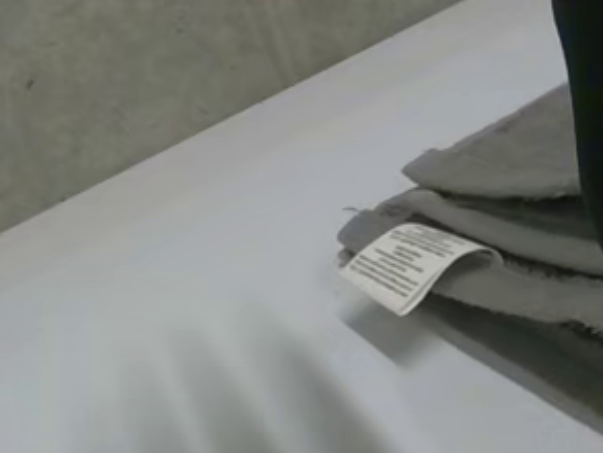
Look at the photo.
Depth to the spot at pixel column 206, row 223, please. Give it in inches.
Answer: 19.1
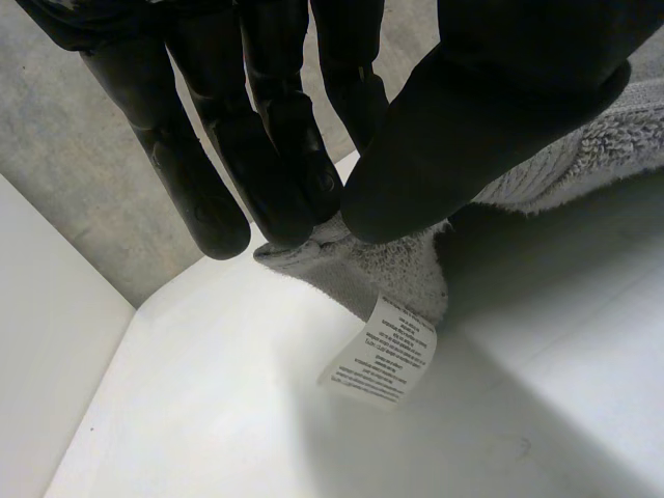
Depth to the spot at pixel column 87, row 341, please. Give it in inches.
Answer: 19.4
